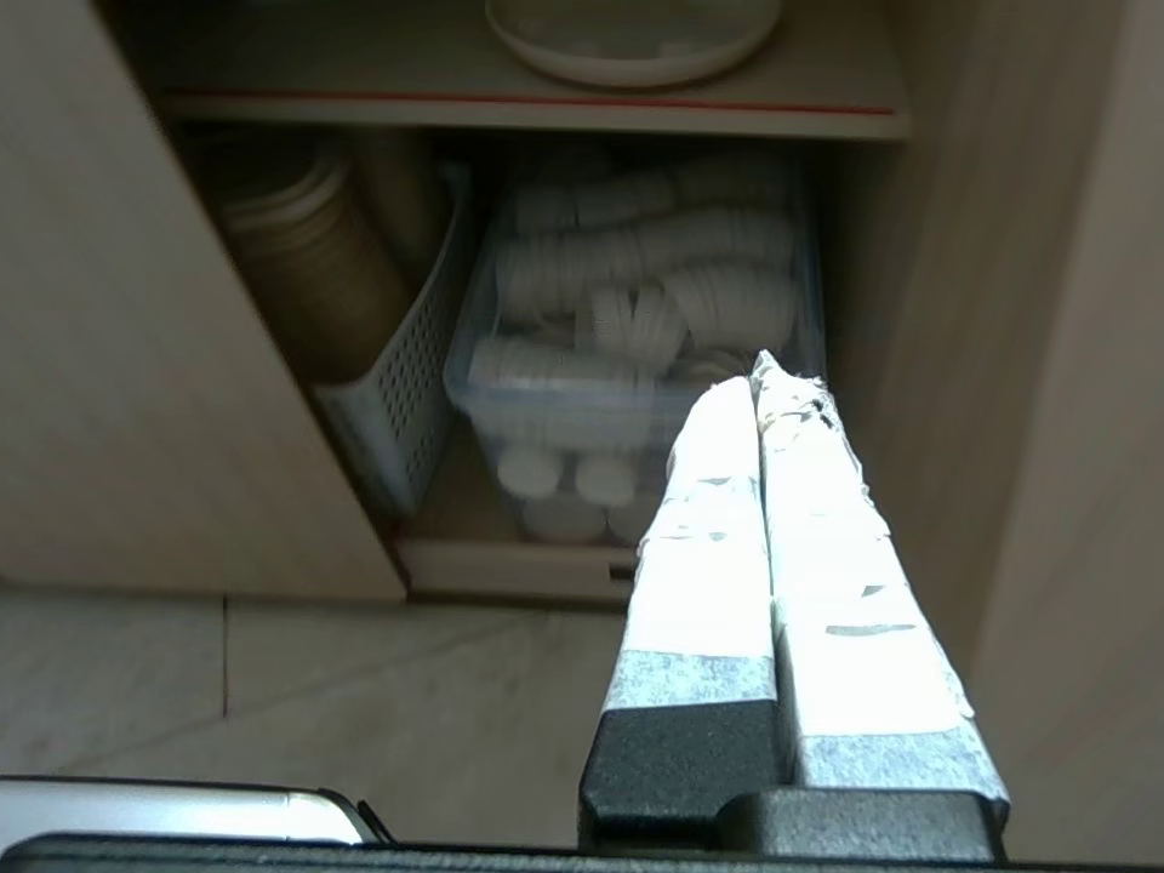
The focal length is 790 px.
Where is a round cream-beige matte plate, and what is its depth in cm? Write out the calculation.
Location: (588, 56)
Endpoints: (506, 44), (760, 44)
Span in pixels = 760 − 506 = 254 px
Real span ≈ 16.7 cm
Distance from the camera = focal length × real span / span in pixels = 790 × 16.7 / 254 = 51.9 cm
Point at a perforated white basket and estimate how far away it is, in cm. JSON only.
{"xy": [389, 414], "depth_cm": 69.1}
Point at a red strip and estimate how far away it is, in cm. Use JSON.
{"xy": [745, 107], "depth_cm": 49.2}
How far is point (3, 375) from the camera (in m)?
0.530
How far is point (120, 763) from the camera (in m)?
0.716
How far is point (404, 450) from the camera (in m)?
0.739
